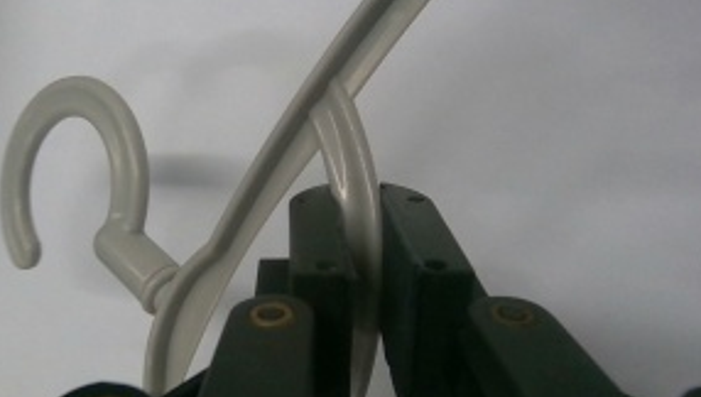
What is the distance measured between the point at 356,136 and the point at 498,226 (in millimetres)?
66

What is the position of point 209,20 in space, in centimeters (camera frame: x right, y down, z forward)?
(-5.3, -6.6, 19.6)

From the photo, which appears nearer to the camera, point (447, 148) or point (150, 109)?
point (447, 148)

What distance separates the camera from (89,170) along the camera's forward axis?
211 millimetres

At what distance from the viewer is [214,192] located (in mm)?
184

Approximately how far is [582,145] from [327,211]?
7.8 cm

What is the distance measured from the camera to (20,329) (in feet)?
0.703

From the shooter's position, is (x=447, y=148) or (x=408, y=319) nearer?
(x=408, y=319)

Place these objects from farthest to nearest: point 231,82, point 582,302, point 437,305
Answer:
point 231,82, point 582,302, point 437,305

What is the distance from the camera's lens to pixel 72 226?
8.28 inches

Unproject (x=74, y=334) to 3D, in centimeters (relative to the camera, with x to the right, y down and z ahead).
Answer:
(-10.9, 5.4, 20.1)

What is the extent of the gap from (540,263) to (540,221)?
0.035 feet

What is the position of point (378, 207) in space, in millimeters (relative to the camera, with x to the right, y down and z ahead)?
(5, 2, 95)

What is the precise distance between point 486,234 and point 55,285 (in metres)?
0.172

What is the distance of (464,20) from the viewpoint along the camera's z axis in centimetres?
15.7

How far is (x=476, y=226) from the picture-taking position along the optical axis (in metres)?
0.147

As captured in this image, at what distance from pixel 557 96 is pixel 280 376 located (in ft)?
0.377

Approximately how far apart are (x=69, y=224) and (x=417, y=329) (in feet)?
0.603

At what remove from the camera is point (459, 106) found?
0.506ft

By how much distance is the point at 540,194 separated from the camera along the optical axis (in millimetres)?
142

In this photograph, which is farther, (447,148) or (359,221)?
(447,148)

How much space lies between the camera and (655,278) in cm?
13.0

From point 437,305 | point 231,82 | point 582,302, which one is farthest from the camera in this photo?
point 231,82
